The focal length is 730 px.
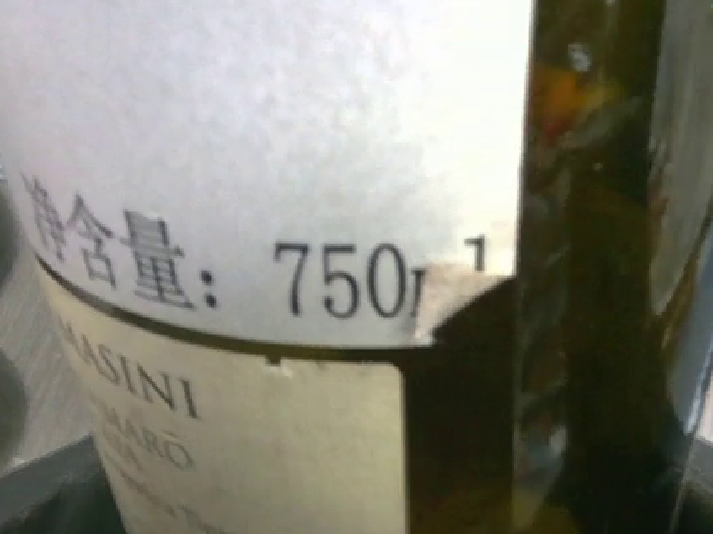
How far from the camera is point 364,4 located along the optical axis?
0.043 m

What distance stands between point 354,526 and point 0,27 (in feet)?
0.151

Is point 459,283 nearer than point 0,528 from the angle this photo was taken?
Yes

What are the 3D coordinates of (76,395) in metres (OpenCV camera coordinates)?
(-0.115, 0.053, 0.306)

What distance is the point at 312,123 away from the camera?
0.152ft

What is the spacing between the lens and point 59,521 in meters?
0.089

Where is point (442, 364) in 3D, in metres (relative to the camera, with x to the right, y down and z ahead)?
(0.007, 0.007, 0.054)

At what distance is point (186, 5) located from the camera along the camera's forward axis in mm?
45

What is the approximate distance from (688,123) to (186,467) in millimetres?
49

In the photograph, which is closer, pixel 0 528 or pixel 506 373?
pixel 506 373

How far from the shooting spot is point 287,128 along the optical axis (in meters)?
0.047

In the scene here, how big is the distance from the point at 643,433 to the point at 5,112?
0.059 m

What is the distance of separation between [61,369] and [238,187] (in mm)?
289

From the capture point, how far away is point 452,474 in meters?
0.059

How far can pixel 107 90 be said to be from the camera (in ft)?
0.160

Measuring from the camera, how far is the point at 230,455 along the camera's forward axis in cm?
6.1

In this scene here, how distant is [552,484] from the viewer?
0.202ft

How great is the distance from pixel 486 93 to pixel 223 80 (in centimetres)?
1.6

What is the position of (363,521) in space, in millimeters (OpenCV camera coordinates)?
(1, 22, 61)

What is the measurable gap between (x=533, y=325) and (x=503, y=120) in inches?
0.63
